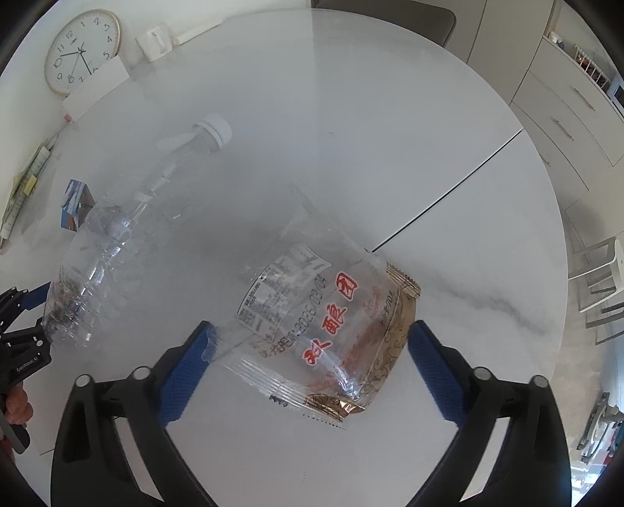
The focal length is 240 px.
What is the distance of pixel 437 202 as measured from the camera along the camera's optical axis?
165mm

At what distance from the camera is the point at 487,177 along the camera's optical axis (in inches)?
6.82

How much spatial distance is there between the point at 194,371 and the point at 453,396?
98 millimetres

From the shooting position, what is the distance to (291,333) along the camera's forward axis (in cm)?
7.7

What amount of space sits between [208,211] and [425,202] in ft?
0.548

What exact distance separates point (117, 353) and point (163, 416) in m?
0.140

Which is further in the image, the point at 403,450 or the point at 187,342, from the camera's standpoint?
the point at 403,450

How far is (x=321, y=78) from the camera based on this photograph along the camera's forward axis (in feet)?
0.752

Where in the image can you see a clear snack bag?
(332, 332)

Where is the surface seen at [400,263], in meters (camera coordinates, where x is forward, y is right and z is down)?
(0.150, 0.059, 0.004)

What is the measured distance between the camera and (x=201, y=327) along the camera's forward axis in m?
0.098

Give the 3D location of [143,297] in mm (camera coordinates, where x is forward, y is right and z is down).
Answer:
(151, -129, 31)

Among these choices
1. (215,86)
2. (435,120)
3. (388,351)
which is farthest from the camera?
(215,86)

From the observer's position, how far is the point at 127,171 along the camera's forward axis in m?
0.199

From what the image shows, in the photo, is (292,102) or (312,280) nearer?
(312,280)

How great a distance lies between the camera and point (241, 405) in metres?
0.125

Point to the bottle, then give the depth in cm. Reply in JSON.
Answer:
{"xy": [129, 233], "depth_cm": 17.0}

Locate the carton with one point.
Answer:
(74, 205)

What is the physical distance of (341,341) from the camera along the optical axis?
8.4 centimetres

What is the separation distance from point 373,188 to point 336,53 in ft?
0.866
